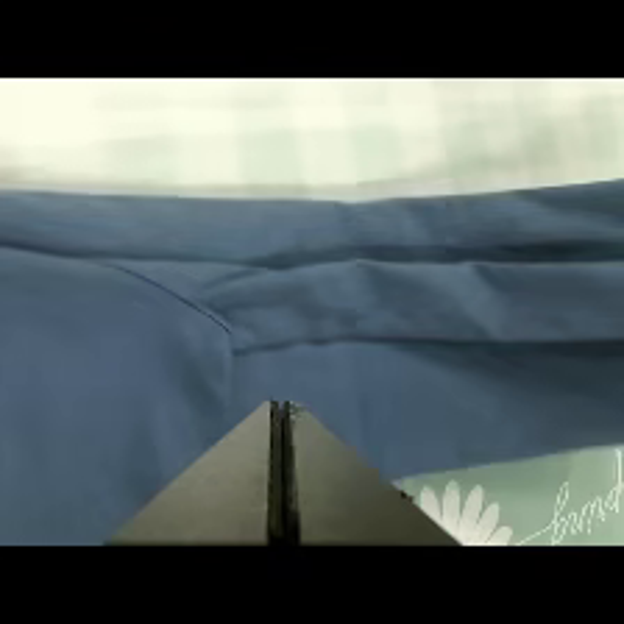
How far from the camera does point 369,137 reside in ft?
1.36

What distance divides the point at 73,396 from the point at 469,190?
0.29 meters

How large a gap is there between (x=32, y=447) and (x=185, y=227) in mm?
133

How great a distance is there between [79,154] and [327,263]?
146 millimetres

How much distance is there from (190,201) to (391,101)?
15.9 cm

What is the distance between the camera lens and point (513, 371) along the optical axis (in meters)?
0.43

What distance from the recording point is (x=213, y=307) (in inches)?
13.90

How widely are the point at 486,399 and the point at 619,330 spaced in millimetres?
100

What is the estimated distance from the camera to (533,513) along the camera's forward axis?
1.465ft

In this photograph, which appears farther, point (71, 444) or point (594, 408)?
point (594, 408)

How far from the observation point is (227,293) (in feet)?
1.17

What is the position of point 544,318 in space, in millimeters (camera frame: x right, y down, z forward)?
(163, -2, 430)

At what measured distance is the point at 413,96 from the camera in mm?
438

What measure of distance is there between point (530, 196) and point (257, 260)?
0.711 feet

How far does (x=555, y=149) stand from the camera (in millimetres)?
498

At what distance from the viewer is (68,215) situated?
1.060ft

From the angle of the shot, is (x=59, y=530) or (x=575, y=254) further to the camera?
(x=575, y=254)

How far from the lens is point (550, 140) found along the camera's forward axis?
0.50 meters

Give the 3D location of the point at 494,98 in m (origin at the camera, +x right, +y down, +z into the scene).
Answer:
(0.144, -0.159, 0.473)

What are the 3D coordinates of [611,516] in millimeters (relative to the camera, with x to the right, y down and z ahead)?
(232, 140, 484)

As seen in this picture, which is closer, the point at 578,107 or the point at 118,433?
the point at 118,433
